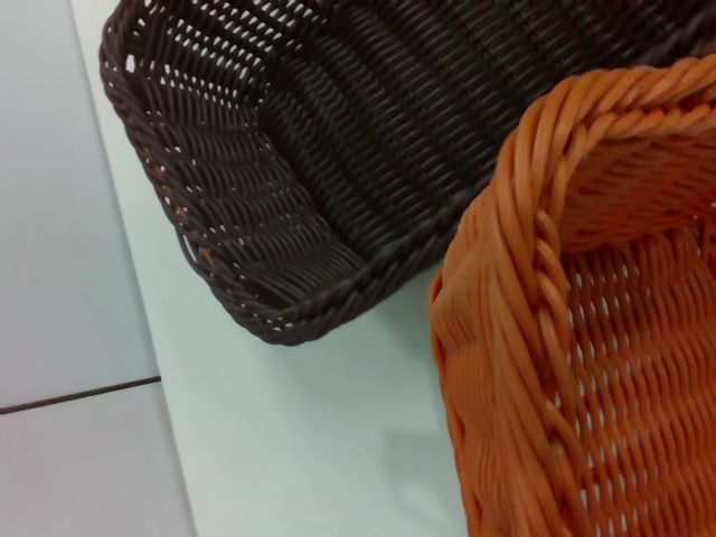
From the brown basket at (337, 147), how far is the spot at (224, 175)?

About 67 mm.

Along the viewing direction, how far away is the spot at (85, 126)?

The spot at (85, 126) sits about 543 mm away.

Checking: how far is the brown basket at (337, 147) from my camera right now?

That's 387 mm.

Tell me how far into the scene the spot at (583, 49) sits, measured from the camera.

326 mm or so.

Which has the larger distance to the camera, the spot at (326, 321) or the spot at (224, 175)?

the spot at (224, 175)

Guess how far the spot at (454, 167) is from the lens.

That's 352 mm.

Could you check if the spot at (391, 468) is closer to the camera than 900 mm? Answer yes or no.

yes

